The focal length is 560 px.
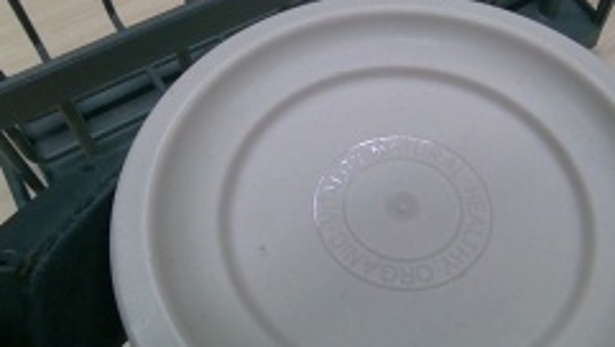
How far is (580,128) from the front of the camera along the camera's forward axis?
80 millimetres

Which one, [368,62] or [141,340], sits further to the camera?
[368,62]

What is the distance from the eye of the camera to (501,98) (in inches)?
3.35

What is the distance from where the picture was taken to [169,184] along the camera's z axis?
0.08m

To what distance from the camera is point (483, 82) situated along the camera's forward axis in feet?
0.28

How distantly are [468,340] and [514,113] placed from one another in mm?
36

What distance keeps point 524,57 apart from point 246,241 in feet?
0.17

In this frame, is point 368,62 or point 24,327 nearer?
point 24,327

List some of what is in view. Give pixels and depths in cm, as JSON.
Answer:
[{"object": "round white plastic lid", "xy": [414, 230], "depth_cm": 7.9}]

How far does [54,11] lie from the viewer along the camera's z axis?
11.16 inches

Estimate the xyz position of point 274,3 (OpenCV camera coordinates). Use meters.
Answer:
(-0.007, -0.039, 0.125)

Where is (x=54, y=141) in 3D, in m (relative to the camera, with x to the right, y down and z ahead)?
(-0.085, -0.011, 0.192)

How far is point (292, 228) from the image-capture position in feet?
0.26

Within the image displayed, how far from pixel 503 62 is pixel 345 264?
0.134 feet

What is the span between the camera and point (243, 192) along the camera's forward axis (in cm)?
8.2

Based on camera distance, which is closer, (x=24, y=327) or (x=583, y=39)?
(x=24, y=327)

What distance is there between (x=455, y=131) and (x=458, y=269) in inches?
0.86

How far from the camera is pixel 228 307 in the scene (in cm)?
7.3
